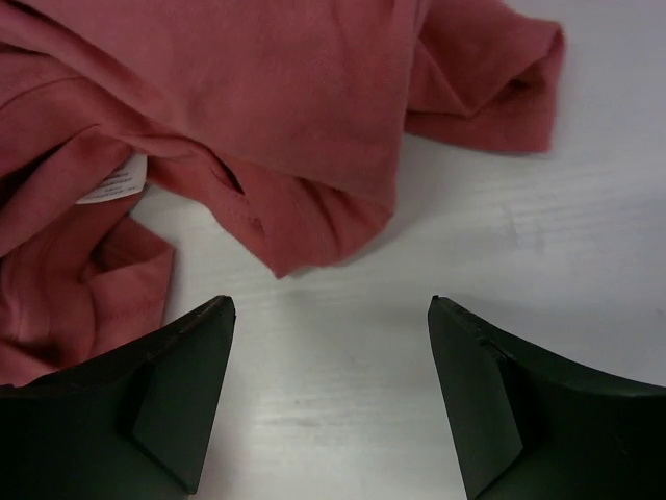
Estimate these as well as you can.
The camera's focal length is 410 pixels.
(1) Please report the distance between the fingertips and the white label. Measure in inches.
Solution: 4.0 in
